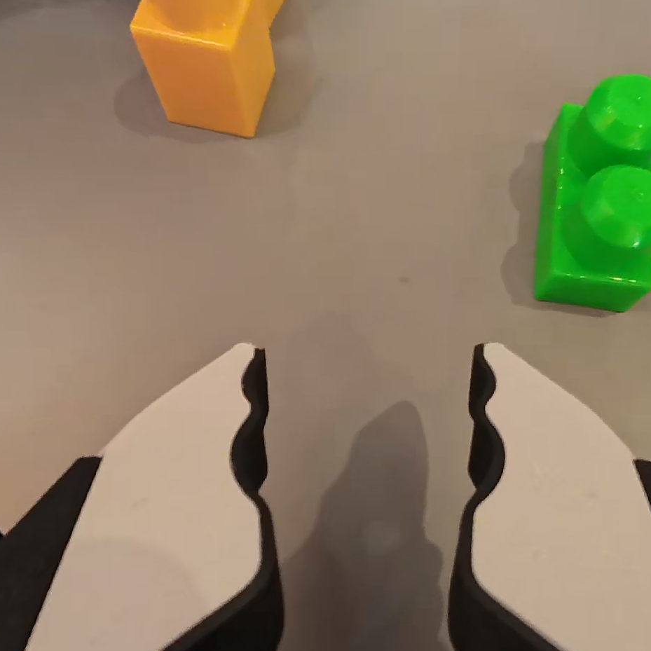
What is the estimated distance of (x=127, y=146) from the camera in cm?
21.5

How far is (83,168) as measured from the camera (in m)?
0.21

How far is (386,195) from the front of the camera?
203 millimetres

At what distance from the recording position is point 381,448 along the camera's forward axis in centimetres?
17.0

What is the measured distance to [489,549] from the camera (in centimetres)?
7.1

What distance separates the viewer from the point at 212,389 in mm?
109

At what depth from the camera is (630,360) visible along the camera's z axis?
0.578ft

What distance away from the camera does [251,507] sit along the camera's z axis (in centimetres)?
8.0
